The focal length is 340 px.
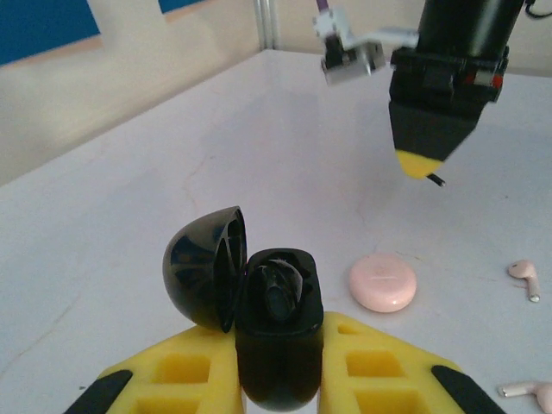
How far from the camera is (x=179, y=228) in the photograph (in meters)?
0.35

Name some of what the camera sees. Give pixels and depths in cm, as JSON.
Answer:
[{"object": "black charging case", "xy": [278, 346], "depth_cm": 6.7}]

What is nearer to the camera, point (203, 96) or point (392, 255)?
point (392, 255)

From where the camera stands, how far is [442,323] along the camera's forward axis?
0.24 metres

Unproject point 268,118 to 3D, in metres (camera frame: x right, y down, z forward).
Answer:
(-0.012, -0.134, 0.518)

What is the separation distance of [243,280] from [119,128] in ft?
1.82

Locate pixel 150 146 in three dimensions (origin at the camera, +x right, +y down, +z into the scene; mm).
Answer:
(-184, -88, 494)

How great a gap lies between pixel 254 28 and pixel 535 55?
0.56 m

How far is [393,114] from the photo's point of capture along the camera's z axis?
0.24 metres

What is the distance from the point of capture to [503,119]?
0.44 m

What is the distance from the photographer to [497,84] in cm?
19.9

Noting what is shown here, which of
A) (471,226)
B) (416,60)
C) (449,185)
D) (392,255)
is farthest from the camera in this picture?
(449,185)

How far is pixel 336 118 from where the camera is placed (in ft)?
1.61

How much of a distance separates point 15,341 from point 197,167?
0.828 ft

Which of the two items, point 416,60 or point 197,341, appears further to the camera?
point 416,60

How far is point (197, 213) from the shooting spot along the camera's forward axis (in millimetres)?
365

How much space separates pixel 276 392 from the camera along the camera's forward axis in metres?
0.07

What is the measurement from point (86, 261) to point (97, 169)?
180 mm
